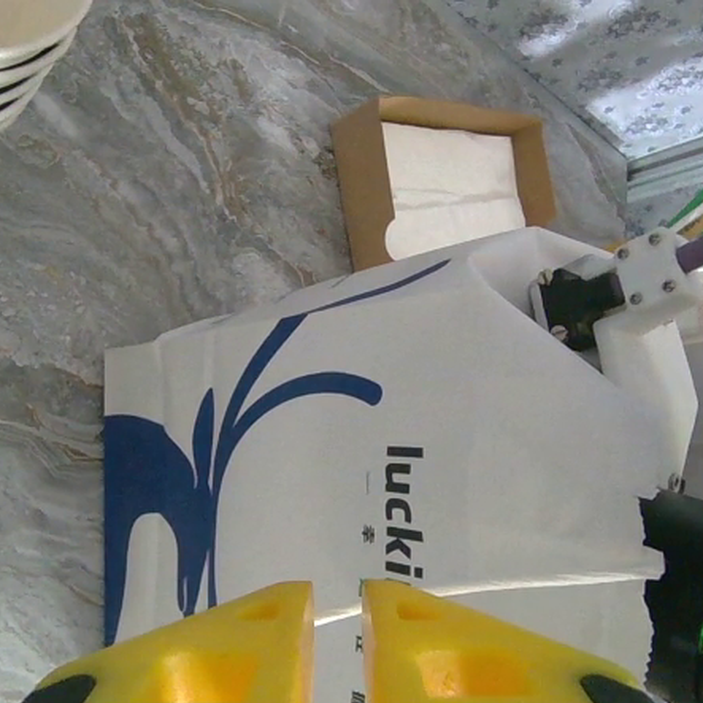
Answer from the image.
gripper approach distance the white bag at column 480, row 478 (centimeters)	7.5
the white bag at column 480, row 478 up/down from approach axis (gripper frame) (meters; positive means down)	0.026
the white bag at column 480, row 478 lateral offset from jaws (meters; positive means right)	0.040
